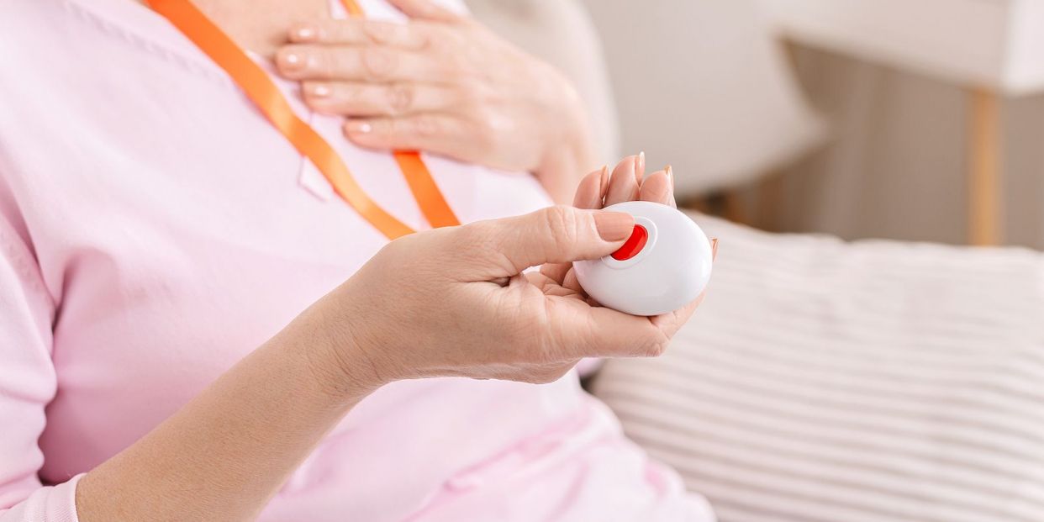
Operator: Please give distance of point (99, 82) from the white plastic device seen at (651, 263). Tell me briefly.
Robot: Roughly 31.7 cm in a straight line.
Operator: Which is farther away in this picture, point (221, 81) or the white plastic device? Tell me briefly.
Robot: point (221, 81)
Operator: Out of point (531, 146) and point (99, 82), which is closer in? Tell me briefly.
Robot: Point (99, 82).
